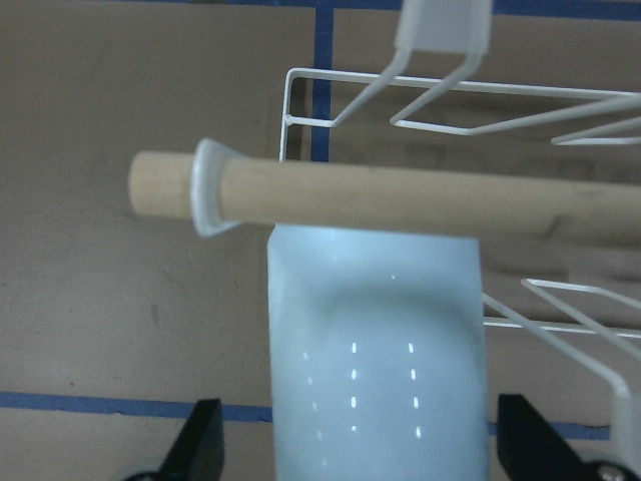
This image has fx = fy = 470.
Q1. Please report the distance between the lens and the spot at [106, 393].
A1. The spot at [106, 393] sits about 11.0 inches away.

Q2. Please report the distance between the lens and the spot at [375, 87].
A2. The spot at [375, 87] sits about 9.9 inches away.

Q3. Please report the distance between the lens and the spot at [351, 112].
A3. The spot at [351, 112] sits about 10.0 inches away.

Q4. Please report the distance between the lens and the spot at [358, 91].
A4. The spot at [358, 91] sits about 10.1 inches away.

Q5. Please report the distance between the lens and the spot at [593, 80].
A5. The spot at [593, 80] sits about 10.0 inches away.

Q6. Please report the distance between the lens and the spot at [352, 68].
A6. The spot at [352, 68] sits about 10.1 inches away.

